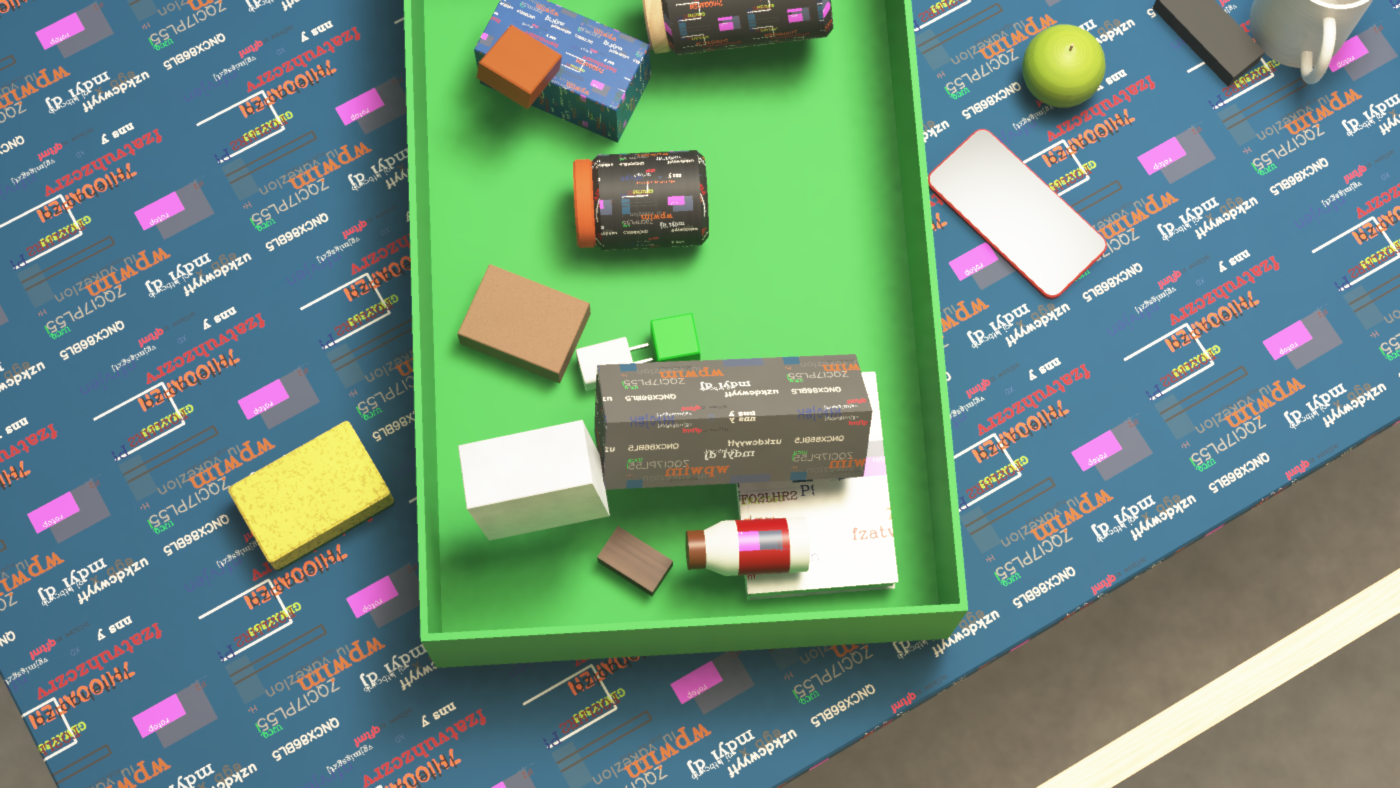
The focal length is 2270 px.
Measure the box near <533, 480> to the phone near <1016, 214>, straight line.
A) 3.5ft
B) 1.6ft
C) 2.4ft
B) 1.6ft
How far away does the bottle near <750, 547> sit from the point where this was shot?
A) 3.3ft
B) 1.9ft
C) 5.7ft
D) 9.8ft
C) 5.7ft
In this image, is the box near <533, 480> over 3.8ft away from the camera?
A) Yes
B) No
A) Yes
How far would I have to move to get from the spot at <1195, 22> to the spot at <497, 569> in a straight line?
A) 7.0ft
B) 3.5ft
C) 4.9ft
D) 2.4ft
D) 2.4ft
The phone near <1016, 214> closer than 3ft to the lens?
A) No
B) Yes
A) No
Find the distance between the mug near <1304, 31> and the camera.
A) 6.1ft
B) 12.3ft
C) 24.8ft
A) 6.1ft
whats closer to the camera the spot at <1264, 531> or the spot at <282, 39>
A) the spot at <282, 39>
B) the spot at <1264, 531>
A) the spot at <282, 39>
